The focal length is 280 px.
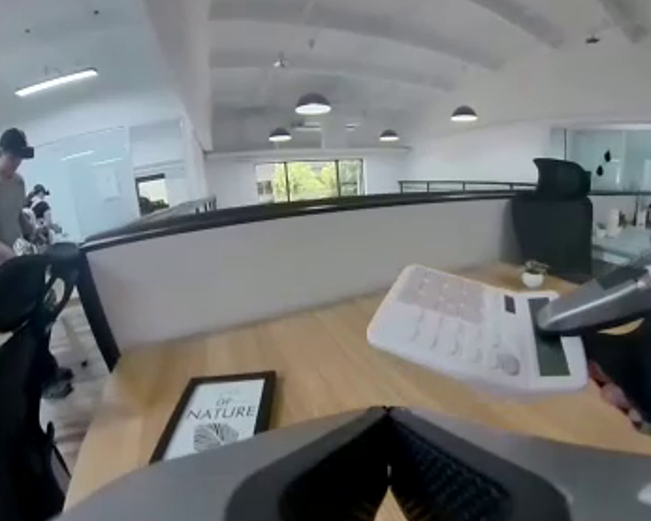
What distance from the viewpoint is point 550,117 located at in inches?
150.55

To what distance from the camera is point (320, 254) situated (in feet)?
2.452

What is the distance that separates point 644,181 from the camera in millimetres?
2868

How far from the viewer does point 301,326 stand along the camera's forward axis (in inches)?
26.09

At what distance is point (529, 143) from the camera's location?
4.315m

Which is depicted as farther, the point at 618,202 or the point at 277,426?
the point at 618,202

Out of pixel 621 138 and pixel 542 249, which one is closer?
pixel 542 249

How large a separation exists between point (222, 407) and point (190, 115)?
4378 mm

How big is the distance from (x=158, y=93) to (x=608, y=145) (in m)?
7.671

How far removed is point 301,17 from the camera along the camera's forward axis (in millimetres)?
3568

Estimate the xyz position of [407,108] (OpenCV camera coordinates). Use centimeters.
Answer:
(170.4, -347.1, 583.7)

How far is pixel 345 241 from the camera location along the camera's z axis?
761 millimetres

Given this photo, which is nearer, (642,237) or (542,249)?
(542,249)

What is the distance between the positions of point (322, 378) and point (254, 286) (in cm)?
32.2

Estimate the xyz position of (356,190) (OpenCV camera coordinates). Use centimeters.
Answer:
(63.6, -151.0, 607.7)

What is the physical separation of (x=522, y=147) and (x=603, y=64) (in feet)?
6.976

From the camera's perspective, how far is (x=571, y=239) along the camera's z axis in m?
0.927
